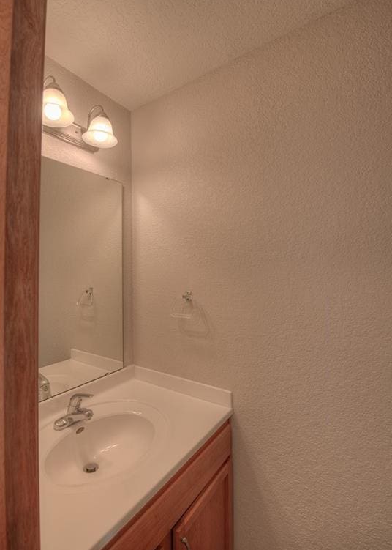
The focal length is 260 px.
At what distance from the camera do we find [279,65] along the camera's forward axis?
108 centimetres

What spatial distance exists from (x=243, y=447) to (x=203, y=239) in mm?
976

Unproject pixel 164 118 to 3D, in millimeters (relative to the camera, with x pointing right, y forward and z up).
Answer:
(-173, 1409, 848)

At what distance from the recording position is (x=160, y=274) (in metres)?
1.43

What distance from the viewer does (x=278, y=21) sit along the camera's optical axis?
3.33ft

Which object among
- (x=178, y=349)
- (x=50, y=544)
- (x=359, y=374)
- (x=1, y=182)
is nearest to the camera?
(x=1, y=182)

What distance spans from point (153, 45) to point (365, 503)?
1964 millimetres

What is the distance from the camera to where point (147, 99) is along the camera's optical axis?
1.44 meters

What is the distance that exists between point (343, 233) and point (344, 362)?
18.9 inches

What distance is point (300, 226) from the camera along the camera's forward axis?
3.46 ft

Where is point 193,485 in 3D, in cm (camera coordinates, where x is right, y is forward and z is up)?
(-1, 93, -75)

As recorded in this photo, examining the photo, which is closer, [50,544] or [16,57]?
[16,57]

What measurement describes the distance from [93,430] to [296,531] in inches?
36.4

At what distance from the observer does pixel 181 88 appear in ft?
4.42

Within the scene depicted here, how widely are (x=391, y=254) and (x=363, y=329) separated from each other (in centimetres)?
28

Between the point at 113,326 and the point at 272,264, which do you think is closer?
the point at 272,264

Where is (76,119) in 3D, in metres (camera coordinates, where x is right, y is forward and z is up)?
(-0.57, 1.25, 0.74)

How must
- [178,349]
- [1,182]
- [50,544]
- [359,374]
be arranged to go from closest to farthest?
[1,182]
[50,544]
[359,374]
[178,349]

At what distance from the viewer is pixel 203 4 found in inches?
37.3

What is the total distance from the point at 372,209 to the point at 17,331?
108cm

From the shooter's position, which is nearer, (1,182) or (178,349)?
(1,182)

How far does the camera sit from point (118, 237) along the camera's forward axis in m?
1.48

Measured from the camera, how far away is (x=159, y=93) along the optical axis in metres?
1.39
